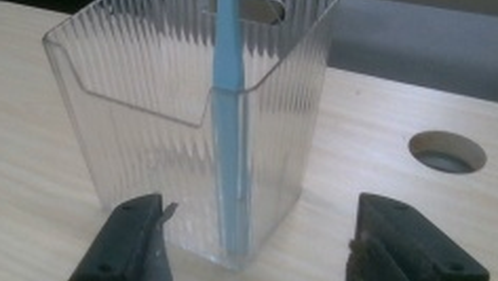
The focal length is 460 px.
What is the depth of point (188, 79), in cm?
27.8
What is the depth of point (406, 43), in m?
1.804
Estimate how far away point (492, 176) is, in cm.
28.1
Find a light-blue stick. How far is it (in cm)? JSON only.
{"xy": [231, 115], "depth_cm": 16.7}
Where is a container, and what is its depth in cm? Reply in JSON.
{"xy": [131, 47], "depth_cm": 25.1}
